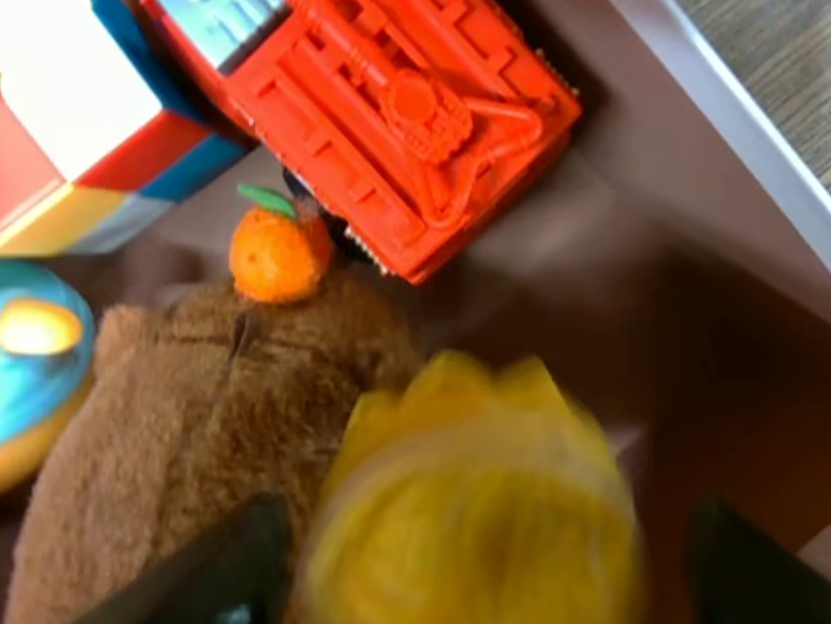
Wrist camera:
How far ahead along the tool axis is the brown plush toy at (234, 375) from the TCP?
approx. 2.9 cm
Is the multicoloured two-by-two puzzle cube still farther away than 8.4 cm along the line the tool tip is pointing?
no
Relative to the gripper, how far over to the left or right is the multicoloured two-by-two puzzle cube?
left: 9.1 cm
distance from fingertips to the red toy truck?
approx. 7.9 cm
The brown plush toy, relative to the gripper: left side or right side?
left
